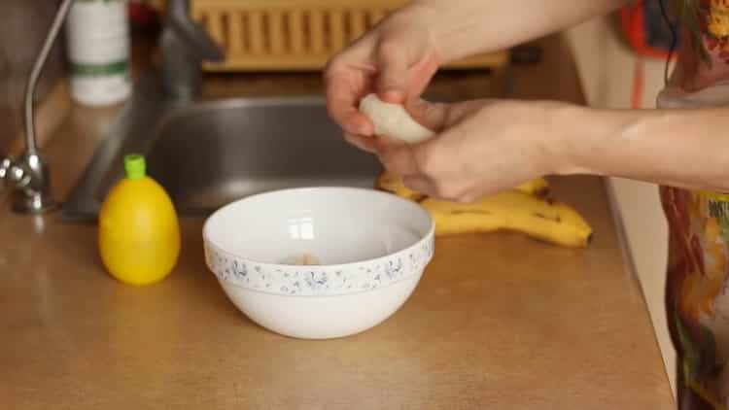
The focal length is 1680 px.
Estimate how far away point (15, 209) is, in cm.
152.1
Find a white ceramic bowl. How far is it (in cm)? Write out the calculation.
Pixel: (343, 248)
Opposite edges: (207, 261), (433, 252)
Apparent size = sqrt((433 - 207)^2 + (261 - 252)^2) = 226 px
Real size ≈ 17.6 cm
Depth = focal length * real size / apparent size = 1680 * 17.6 / 226 = 130.8 cm
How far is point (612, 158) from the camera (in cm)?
116.9
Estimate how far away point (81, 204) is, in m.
1.521
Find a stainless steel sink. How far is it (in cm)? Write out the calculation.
Pixel: (224, 152)
Opposite edges: (89, 163), (369, 154)
Apparent size = sqrt((369 - 89)^2 + (163 - 154)^2) = 280 px
Real size ≈ 30.4 cm
Depth = focal length * real size / apparent size = 1680 * 30.4 / 280 = 182.4 cm
